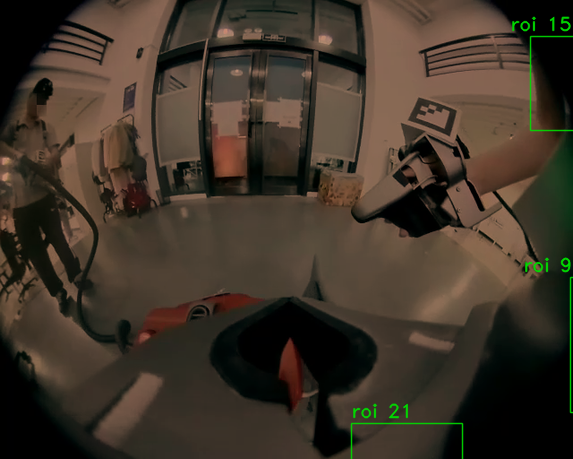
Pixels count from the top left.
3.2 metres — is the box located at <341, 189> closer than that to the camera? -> yes
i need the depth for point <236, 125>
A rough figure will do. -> around 1.6 metres
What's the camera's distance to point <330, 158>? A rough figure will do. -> around 2.0 metres
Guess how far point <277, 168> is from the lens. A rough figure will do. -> around 2.0 metres
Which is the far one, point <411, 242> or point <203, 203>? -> point <203, 203>
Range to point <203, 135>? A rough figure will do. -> around 1.5 metres
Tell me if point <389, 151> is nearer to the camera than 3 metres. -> yes
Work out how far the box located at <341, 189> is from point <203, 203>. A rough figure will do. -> around 2.0 metres
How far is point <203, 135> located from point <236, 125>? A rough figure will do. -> around 0.5 metres
